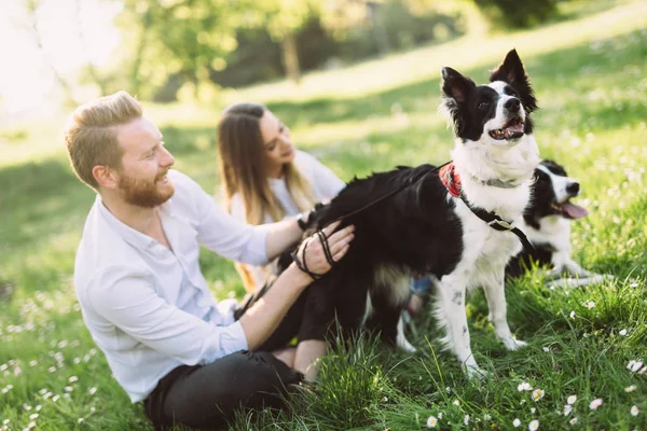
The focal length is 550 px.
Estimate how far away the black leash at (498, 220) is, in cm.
264.1
